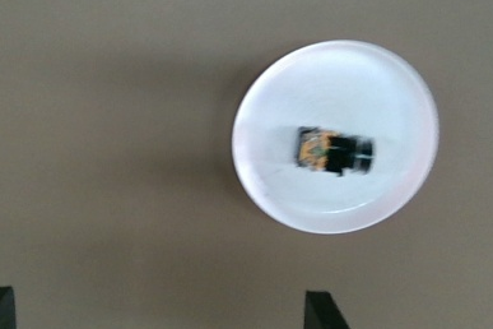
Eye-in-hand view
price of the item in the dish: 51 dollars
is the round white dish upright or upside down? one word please upright
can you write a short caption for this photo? a small black and orange object sits in a round white dish on a plain brownish-grey surface.
How much is the width of the object at (x=336, y=152) (millimetres)? Close to 37 mm.
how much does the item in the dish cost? it costs 51 dollars.
Actual length of the object at (x=336, y=152), please. [millimetres] My estimate is 66 mm.
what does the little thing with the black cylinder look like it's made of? maybe plastic and metal
